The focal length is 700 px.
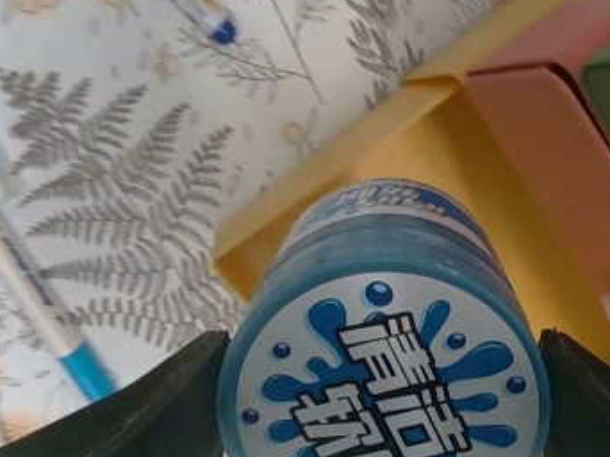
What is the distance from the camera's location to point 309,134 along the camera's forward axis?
0.309m

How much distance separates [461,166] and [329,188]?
0.302ft

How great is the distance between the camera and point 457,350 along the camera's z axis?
0.126m

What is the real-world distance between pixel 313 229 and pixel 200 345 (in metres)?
0.033

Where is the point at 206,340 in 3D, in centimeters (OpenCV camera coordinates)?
(-1.9, 2.2, 13.9)

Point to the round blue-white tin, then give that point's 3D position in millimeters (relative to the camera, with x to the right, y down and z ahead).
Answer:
[384,416], at (15, 36, 131)

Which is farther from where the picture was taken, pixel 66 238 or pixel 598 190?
pixel 66 238

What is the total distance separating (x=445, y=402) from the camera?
0.423ft

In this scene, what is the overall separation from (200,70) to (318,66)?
0.049 m

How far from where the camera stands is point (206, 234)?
0.309 metres

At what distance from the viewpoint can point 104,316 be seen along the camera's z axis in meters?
0.308

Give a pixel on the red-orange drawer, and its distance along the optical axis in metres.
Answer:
(571, 159), 0.196 metres

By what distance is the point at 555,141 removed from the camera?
0.649ft

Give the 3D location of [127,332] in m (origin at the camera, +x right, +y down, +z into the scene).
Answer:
(-0.075, 0.045, 0.310)

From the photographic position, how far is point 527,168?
232mm

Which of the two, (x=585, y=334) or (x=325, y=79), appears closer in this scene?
(x=325, y=79)

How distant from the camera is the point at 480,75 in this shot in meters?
0.224

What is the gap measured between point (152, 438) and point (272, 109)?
0.224 m
